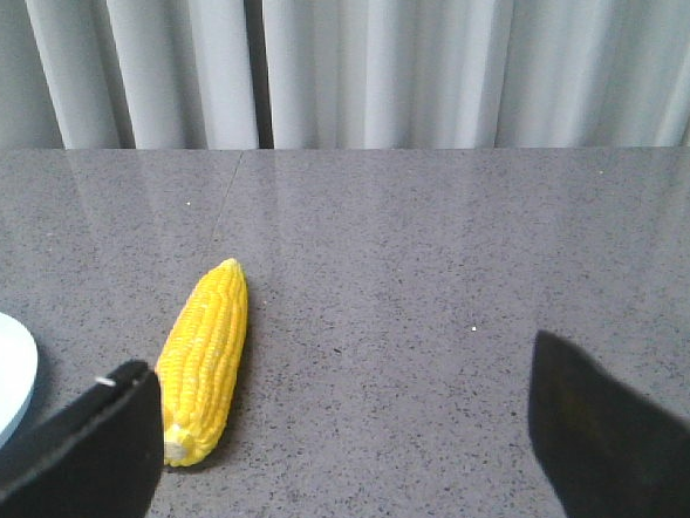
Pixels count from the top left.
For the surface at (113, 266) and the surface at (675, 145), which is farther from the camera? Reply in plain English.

When the surface at (113, 266) and the surface at (675, 145) are compared by camera distance, the farther is the surface at (675, 145).

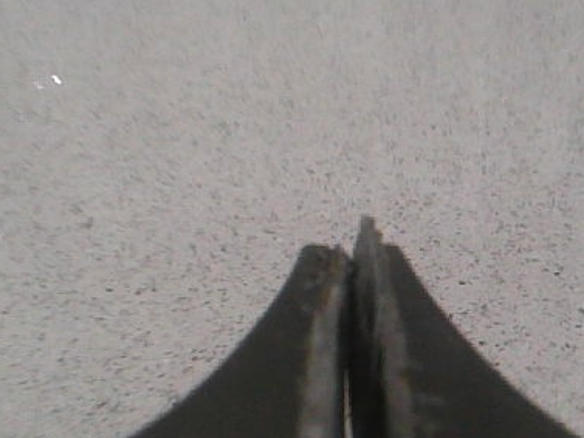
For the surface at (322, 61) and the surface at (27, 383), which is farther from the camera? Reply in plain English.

When the surface at (322, 61) and the surface at (27, 383) are compared by camera distance, the farther is the surface at (322, 61).

